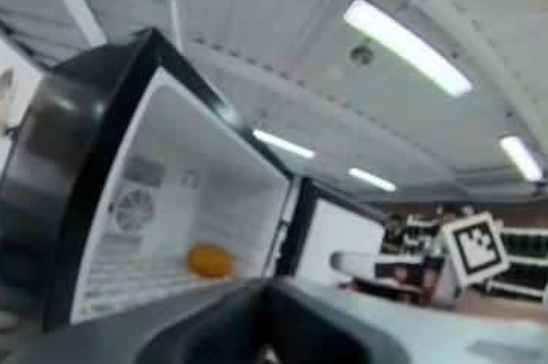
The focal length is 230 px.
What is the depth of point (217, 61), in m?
2.744
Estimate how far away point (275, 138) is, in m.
4.321
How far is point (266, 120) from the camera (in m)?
4.372
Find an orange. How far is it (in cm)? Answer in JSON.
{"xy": [210, 260], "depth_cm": 41.4}
